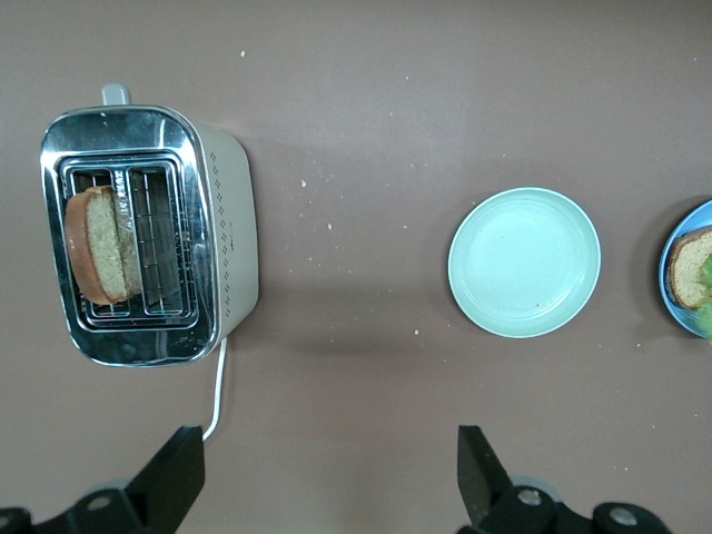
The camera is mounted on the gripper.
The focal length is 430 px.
- What is the depth of the toaster near <176, 172> relative to the blue plate near <683, 317>, as seen from the camera: closer or farther?
- closer
- If the robot picked up the blue plate near <683, 317>, which horizontal direction would it need to carry it to reach the toaster near <176, 172>?
- left
- The slice near <100, 247> is where the blue plate near <683, 317> has to end up. Which way does it move, left or right?
- left
